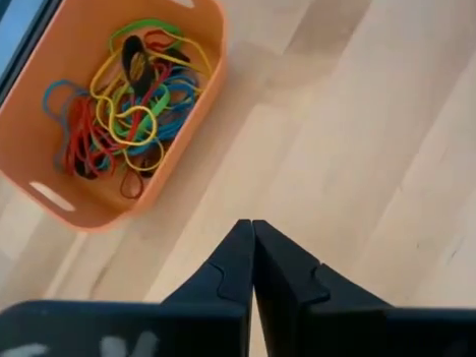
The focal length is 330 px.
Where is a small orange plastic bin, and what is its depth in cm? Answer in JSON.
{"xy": [96, 11], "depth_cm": 29.6}
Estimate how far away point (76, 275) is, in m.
0.325
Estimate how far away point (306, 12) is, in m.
0.304
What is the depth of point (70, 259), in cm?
32.9
